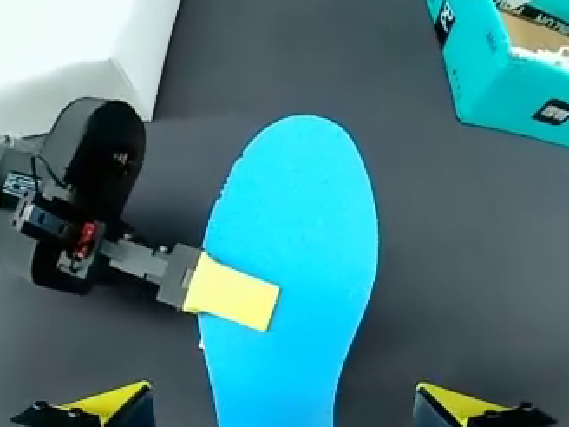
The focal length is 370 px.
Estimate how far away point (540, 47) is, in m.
0.462
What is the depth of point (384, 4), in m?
0.470
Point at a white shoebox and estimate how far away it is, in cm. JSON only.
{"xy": [73, 25], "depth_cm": 29.8}
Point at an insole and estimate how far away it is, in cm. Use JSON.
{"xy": [292, 219], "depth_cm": 16.5}
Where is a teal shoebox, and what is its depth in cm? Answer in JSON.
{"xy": [509, 91], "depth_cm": 34.1}
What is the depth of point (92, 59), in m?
0.289
